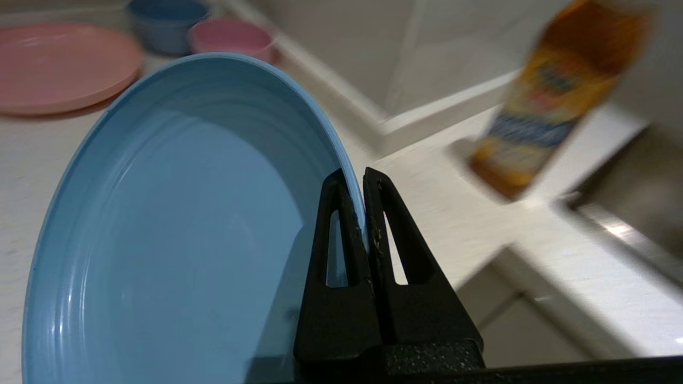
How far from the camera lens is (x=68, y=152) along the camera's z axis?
0.35 metres

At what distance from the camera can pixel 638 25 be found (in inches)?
9.41

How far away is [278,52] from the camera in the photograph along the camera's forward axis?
0.51 meters

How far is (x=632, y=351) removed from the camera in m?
0.30

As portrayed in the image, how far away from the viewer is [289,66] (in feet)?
1.66

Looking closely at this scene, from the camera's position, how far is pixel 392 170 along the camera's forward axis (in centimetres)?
40.1

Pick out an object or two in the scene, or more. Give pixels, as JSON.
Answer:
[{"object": "plate", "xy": [176, 229]}]

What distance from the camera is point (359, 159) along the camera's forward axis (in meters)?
0.41

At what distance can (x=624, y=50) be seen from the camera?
0.808 ft
